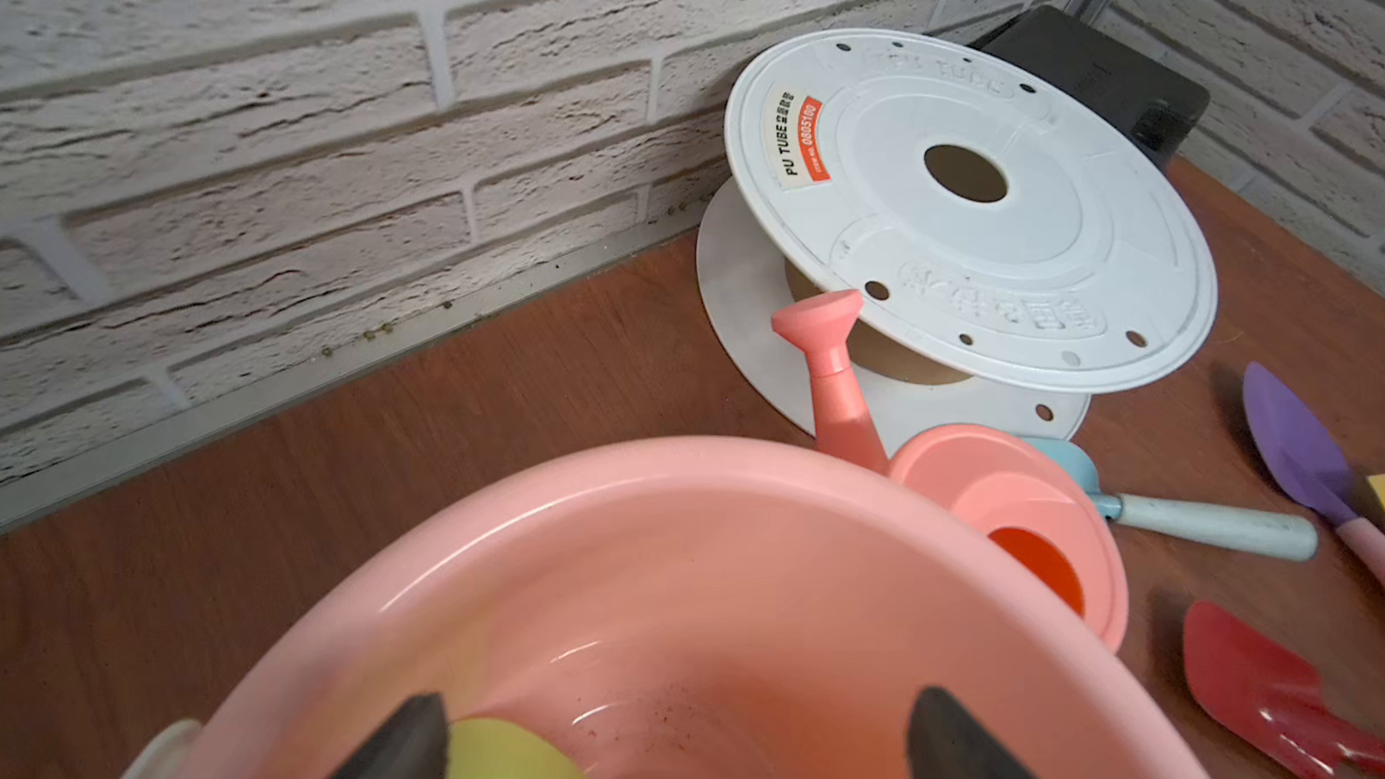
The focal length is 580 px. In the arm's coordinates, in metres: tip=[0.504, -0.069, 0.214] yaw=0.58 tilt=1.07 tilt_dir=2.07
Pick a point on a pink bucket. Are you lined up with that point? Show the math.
Pink bucket: at (702, 605)
Spot straight below the gripper: (611, 769)
Error right in the picture ≈ 0.018 m
Error up in the picture ≈ 0.035 m
Picture right, in the arm's axes = (cos(yaw), sin(yaw)) = (cos(0.58), sin(0.58)) = (0.836, 0.548)
Picture up, in the arm's axes = (-sin(yaw), cos(yaw)) = (-0.548, 0.836)
Move = error right × picture right + error up × picture up = 0.018 × (0.836, 0.548) + 0.035 × (-0.548, 0.836) = (-0.004, 0.039) m
Goal = tip + move = (0.504, -0.069) + (-0.004, 0.039) = (0.500, -0.030) m
Length of the move = √((-0.004)² + 0.039²) = 0.039 m
Lined up (within 0.02 m)? 0.039 ≥ 0.02, so no
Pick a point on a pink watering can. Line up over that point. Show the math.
Pink watering can: at (1000, 486)
Spot straight below the gripper: (611, 769)
Error right in the picture ≈ 0.140 m
Error up in the picture ≈ 0.084 m
Picture right, in the arm's axes = (cos(yaw), sin(yaw)) = (cos(0.58), sin(0.58)) = (0.836, 0.548)
Picture up, in the arm's axes = (-sin(yaw), cos(yaw)) = (-0.548, 0.836)
Move = error right × picture right + error up × picture up = 0.140 × (0.836, 0.548) + 0.084 × (-0.548, 0.836) = (0.071, 0.147) m
Goal = tip + move = (0.504, -0.069) + (0.071, 0.147) = (0.575, 0.078) m
Length of the move = √(0.071² + 0.147²) = 0.163 m
Lined up to begin with (within 0.02 m)? 0.163 ≥ 0.02, so no
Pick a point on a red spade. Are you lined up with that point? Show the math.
Red spade: at (1253, 683)
Spot straight below the gripper: (611, 769)
Error right in the picture ≈ 0.354 m
Error up in the picture ≈ 0.038 m
Picture right, in the arm's axes = (cos(yaw), sin(yaw)) = (cos(0.58), sin(0.58)) = (0.836, 0.548)
Picture up, in the arm's axes = (-sin(yaw), cos(yaw)) = (-0.548, 0.836)
Move = error right × picture right + error up × picture up = 0.354 × (0.836, 0.548) + 0.038 × (-0.548, 0.836) = (0.275, 0.226) m
Goal = tip + move = (0.504, -0.069) + (0.275, 0.226) = (0.779, 0.157) m
Length of the move = √(0.275² + 0.226²) = 0.356 m
Lined up (within 0.02 m)? 0.356 ≥ 0.02, so no
